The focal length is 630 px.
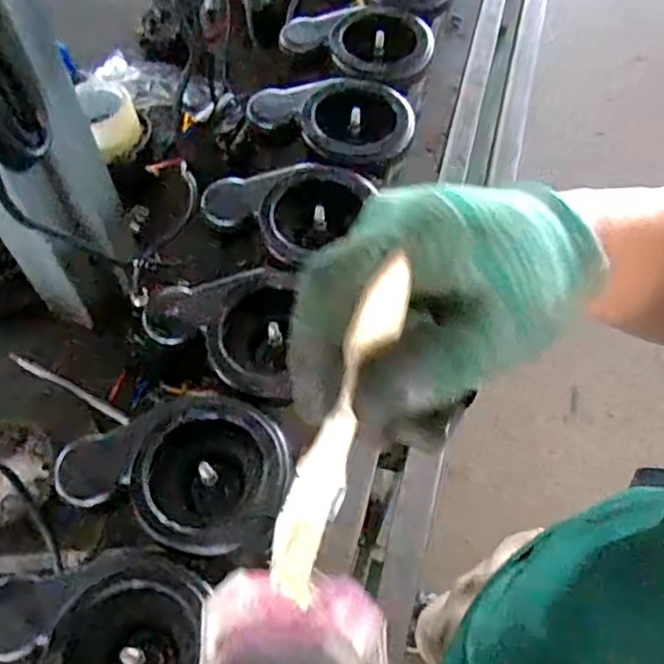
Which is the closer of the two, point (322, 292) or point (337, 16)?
point (322, 292)

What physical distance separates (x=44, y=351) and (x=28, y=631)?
330 mm

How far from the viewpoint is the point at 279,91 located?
63.8cm

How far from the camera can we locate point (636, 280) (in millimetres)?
312

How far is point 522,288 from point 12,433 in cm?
57.3

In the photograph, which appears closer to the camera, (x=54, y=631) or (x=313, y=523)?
(x=313, y=523)

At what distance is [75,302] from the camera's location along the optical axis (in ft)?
2.13

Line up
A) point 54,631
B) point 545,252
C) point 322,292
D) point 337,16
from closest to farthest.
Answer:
point 322,292 → point 545,252 → point 54,631 → point 337,16

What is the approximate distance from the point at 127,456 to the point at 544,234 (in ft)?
1.16

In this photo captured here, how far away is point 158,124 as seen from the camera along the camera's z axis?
788 millimetres

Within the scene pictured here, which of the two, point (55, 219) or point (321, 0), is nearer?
point (55, 219)

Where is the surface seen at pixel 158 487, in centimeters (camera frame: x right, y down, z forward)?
(-12.4, 11.2, 45.0)

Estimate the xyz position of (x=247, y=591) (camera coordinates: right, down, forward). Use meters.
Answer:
(-0.041, 0.126, 0.304)

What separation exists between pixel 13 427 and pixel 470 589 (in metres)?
0.47

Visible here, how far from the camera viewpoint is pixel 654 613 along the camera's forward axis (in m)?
0.27

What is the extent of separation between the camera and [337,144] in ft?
2.00

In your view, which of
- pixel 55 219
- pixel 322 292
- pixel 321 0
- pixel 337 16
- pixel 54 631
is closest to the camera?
pixel 322 292

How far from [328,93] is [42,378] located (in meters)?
0.42

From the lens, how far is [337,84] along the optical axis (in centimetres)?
64.7

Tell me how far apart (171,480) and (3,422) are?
269 mm

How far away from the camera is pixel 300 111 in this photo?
2.051 feet

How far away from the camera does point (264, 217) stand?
54.1 centimetres

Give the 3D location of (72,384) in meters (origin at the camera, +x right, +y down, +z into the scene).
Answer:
(-0.273, 0.055, 0.659)
